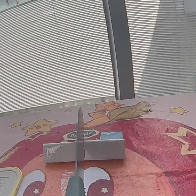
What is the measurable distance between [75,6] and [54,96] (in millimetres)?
438

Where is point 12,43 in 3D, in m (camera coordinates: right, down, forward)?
(-0.407, -0.285, 0.752)

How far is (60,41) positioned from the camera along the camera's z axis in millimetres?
754

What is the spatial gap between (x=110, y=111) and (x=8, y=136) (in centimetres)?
23.4

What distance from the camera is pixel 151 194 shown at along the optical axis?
0.487ft

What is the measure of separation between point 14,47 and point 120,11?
2.015 ft

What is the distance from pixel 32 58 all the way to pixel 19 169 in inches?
26.74

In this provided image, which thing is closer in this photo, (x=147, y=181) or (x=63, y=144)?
(x=147, y=181)

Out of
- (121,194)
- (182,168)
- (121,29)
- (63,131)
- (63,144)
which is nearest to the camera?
(121,194)

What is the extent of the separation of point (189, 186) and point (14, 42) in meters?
0.864

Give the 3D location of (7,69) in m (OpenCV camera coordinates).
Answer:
(-0.458, -0.164, 0.790)

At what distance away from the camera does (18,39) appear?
74.7 cm

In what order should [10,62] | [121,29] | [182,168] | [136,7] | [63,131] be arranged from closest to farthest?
[182,168] → [63,131] → [121,29] → [136,7] → [10,62]

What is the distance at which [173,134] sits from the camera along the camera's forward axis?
0.252m

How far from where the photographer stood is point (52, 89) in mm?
821

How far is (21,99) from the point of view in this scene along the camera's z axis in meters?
0.837

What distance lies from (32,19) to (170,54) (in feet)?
2.044

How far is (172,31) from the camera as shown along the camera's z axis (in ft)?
2.207

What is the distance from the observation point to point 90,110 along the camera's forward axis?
404 mm

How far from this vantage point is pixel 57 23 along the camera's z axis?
0.730 meters

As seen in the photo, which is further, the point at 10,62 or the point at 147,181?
the point at 10,62

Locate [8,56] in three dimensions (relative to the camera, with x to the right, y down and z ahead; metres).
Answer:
(-0.435, -0.224, 0.770)

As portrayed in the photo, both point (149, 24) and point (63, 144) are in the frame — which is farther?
point (149, 24)
